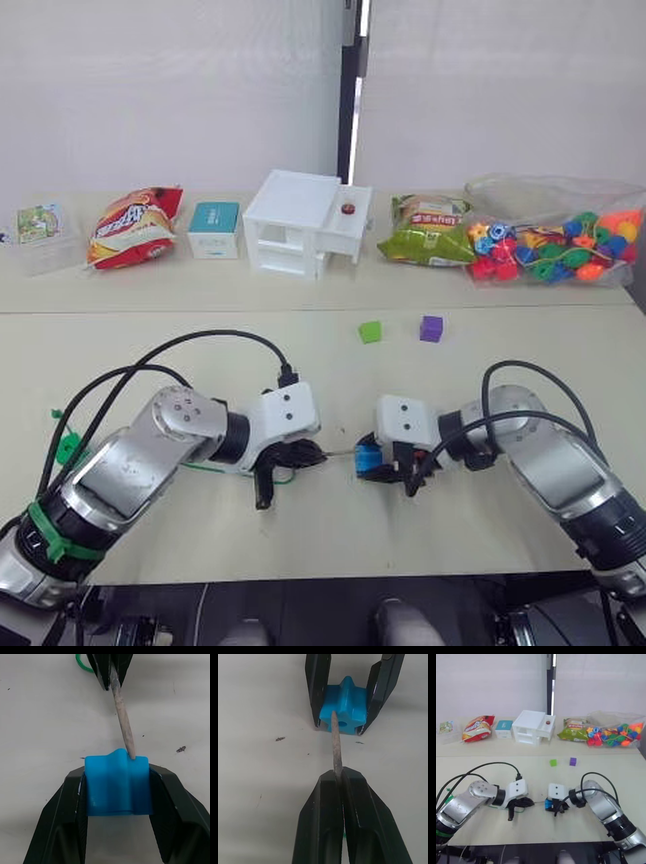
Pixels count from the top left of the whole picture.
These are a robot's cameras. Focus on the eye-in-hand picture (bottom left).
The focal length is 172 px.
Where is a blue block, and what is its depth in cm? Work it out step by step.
Position in the image: (118, 785)
Edge pixels: (116, 750), (119, 815)
Span in pixels = √((119 - 116)² + (815 - 750)²) = 65 px
Actual span ≈ 2.9 cm
Distance from the camera = focal length · actual span / span in pixels = 172 · 2.9 / 65 = 7.7 cm
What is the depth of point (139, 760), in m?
0.083
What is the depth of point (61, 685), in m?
0.121
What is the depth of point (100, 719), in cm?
11.3
